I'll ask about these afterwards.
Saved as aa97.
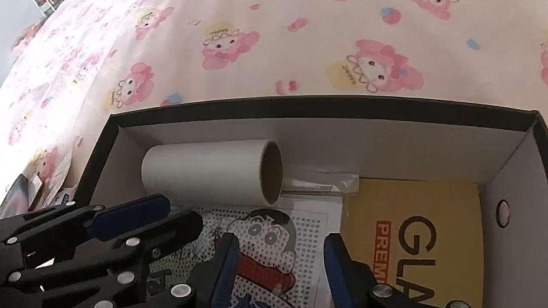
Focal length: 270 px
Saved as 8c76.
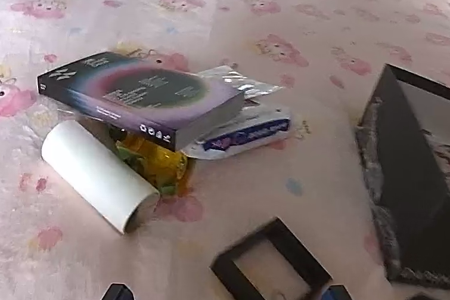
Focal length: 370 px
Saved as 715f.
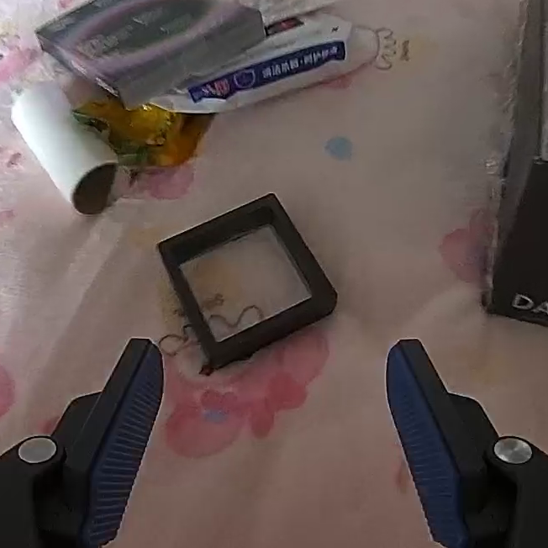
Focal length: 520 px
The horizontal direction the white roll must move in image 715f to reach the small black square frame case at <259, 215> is right.
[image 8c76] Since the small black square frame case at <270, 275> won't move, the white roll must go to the right in the image to meet it.
